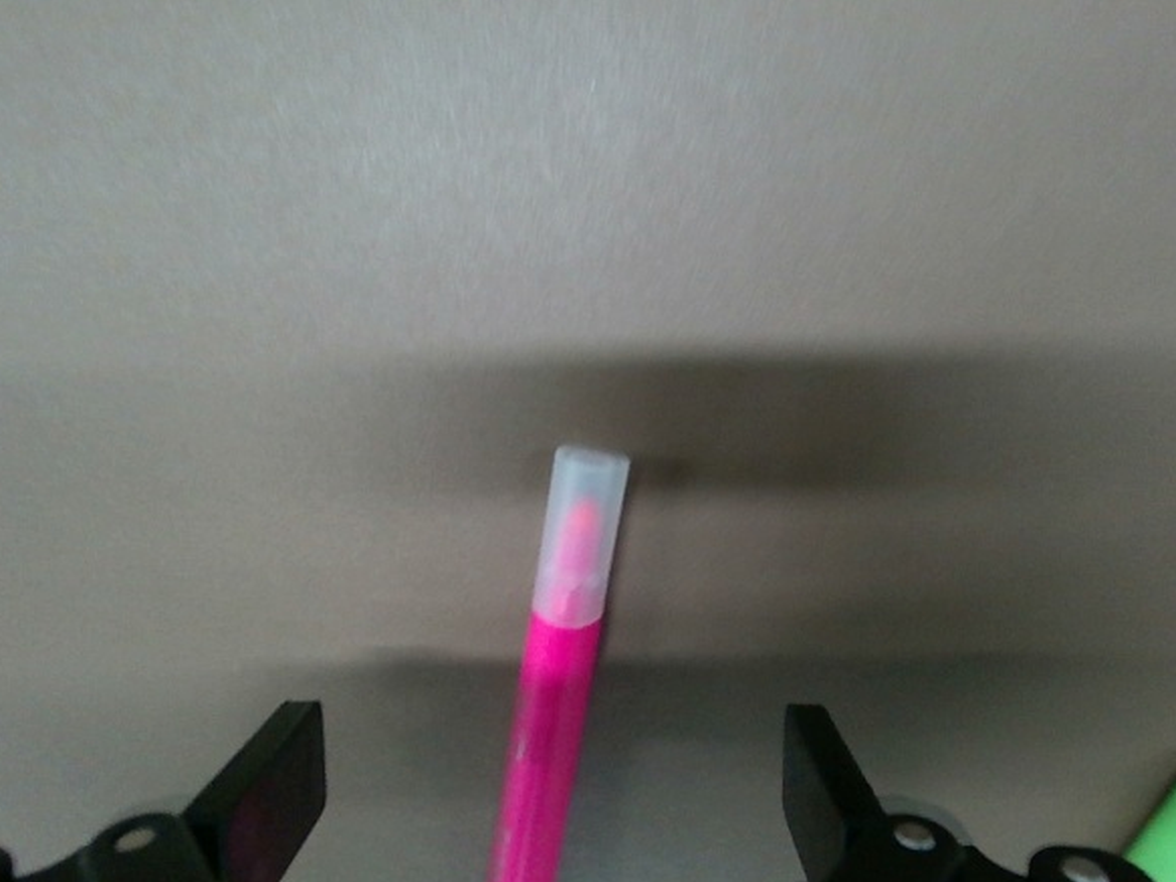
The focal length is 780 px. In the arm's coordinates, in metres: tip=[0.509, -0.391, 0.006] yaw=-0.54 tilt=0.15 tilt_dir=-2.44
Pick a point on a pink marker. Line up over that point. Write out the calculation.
Pink marker: pixel (553, 739)
Where the gripper would land: (557, 716)
Error right in the picture: about -0.001 m
Error up in the picture: about -0.006 m
Picture right, in the arm's axes = (cos(yaw), sin(yaw)) = (cos(-0.54), sin(-0.54)) = (0.858, -0.514)
Picture up, in the arm's axes = (-sin(yaw), cos(yaw)) = (0.514, 0.858)
Move = error right * picture right + error up * picture up = -0.001 * (0.858, -0.514) + (-0.006) * (0.514, 0.858) = (-0.004, -0.005) m
New position = tip + move = (0.509, -0.391) + (-0.004, -0.005) = (0.505, -0.396) m
Distance to move = sqrt((-0.004)^2 + (-0.005)^2) = 0.006 m
Lined up to begin with (within 0.02 m)? 0.006 < 0.02, so yes
